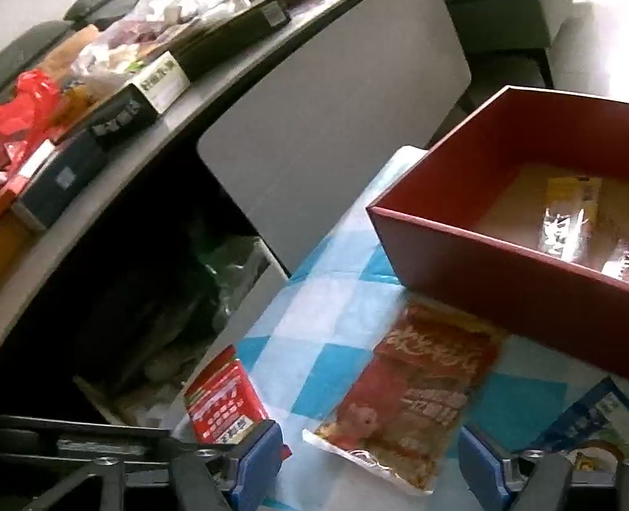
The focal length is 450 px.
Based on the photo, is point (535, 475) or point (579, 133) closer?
point (535, 475)

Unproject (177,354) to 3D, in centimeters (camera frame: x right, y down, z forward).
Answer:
(-17.0, 11.6, 53.3)

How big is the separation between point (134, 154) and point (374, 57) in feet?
1.216

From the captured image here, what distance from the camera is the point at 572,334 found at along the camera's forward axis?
206mm

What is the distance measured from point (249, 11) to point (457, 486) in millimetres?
582

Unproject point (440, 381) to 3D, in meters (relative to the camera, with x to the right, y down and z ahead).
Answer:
(0.071, 0.071, 0.244)

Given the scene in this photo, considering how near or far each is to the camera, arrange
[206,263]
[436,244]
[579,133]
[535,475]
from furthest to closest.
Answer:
[206,263], [579,133], [436,244], [535,475]

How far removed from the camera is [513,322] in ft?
0.788

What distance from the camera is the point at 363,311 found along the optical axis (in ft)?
1.048

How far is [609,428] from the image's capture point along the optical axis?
17.1 cm

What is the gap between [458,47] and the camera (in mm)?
789

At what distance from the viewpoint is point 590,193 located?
0.963 feet

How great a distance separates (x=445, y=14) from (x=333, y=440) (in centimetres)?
78.1

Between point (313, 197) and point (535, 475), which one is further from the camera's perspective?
point (313, 197)

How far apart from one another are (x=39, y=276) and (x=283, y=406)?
25.1 cm

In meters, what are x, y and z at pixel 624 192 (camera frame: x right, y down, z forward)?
(0.229, -0.057, 0.285)

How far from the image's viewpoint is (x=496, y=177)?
34.4 cm

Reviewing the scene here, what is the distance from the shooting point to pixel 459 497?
0.195 metres

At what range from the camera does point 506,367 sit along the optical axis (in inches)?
9.23

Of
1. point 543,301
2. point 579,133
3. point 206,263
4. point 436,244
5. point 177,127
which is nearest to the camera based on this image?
point 543,301

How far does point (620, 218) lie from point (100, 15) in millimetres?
1831

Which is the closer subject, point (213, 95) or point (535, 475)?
point (535, 475)

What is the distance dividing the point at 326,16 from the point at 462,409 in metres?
0.515
